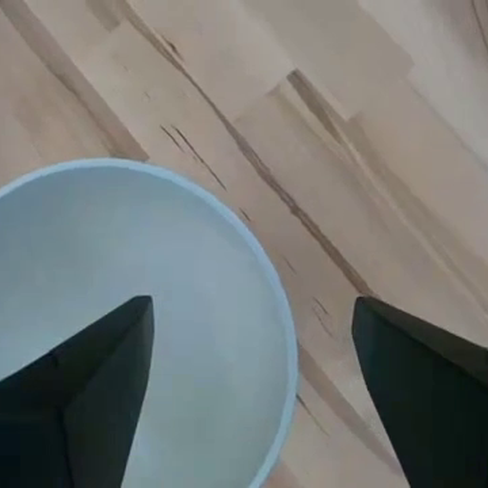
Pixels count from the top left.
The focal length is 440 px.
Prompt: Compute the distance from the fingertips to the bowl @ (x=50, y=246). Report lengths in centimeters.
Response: 12.8

